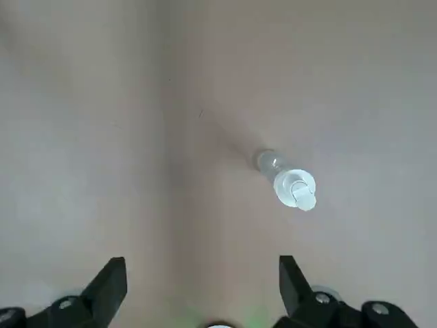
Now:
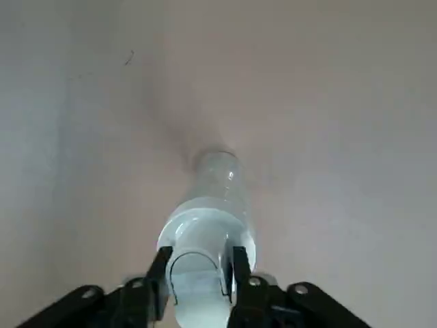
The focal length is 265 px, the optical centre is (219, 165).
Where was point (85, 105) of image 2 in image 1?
[180, 146]
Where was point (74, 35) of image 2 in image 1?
[165, 109]
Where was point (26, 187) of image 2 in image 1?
[155, 205]
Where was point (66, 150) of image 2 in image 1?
[175, 176]
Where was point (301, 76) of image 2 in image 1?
[301, 94]
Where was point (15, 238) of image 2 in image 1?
[154, 239]
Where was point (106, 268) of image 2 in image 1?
[215, 242]
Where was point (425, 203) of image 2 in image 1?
[393, 145]
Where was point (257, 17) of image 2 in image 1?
[267, 69]
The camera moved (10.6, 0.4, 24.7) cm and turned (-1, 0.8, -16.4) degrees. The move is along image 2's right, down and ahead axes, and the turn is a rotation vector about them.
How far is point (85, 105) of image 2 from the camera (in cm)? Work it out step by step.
Same point in image 1: (180, 146)
Lens distortion: small
Without the rotation = (180, 146) rotated by (1, -0.8, 16.4) degrees = (184, 131)
Parallax in x = 184 - 85 = 99 px
Pixels from centre = 184 - 219 = -35 px
Depth = (focal length * move right - pixels from centre * move ahead) / parallax = (265 * 10.6 - (-35) * 24.7) / 99 = (2809 - (-864.5)) / 99 = 3673.5 / 99 = 37.1 cm
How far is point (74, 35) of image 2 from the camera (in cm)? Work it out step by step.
Same point in image 1: (165, 109)
Lens distortion: small
Without the rotation = (165, 109) rotated by (1, -0.8, 16.4) degrees = (180, 90)
Parallax in x = 180 - 74 = 106 px
Pixels from centre = 180 - 219 = -39 px
Depth = (focal length * move right - pixels from centre * move ahead) / parallax = (265 * 10.6 - (-39) * 24.7) / 106 = (2809 - (-963.3)) / 106 = 3772.3 / 106 = 35.6 cm
